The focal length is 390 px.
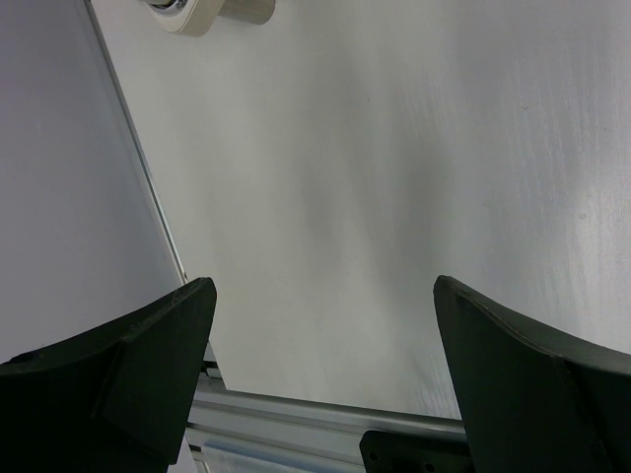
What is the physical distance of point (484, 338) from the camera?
102 millimetres

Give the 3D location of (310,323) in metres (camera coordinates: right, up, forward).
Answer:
(-0.007, -0.061, 0.271)

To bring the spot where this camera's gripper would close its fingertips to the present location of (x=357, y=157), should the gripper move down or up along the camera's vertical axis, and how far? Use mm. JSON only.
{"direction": "up", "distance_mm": 64}

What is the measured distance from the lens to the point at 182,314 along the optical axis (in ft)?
0.384

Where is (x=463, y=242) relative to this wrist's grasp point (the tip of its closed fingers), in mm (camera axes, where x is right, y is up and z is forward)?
(75, 16, 53)

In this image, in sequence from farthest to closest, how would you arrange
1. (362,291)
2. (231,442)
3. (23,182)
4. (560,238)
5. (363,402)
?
1. (231,442)
2. (23,182)
3. (363,402)
4. (362,291)
5. (560,238)

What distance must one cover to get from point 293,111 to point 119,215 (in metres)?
0.220

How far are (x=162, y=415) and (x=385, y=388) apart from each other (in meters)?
0.187

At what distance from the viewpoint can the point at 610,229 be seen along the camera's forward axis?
0.171 meters

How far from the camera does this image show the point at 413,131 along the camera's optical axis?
0.644 feet

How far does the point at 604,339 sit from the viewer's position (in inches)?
7.33

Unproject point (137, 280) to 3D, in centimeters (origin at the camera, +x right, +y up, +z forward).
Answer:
(-17.3, -4.1, 36.2)

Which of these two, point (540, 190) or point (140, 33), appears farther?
point (140, 33)

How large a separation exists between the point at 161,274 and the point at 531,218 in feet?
1.050

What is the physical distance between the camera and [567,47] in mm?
157

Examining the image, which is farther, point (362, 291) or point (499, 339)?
point (362, 291)

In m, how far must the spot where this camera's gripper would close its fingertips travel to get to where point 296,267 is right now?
0.112

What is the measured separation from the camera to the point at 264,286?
28.0 cm

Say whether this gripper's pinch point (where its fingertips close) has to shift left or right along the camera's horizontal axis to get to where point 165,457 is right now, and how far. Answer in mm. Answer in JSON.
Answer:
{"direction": "left", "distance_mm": 44}

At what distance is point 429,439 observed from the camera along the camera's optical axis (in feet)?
0.837

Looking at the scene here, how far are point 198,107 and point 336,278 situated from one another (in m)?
0.145

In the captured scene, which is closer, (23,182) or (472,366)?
(472,366)

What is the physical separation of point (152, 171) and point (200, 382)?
209 mm

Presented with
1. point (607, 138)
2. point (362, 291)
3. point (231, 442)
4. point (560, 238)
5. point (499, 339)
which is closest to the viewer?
point (499, 339)

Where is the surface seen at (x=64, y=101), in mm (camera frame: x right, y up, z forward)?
(-217, 115, 323)

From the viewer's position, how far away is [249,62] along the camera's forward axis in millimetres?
227
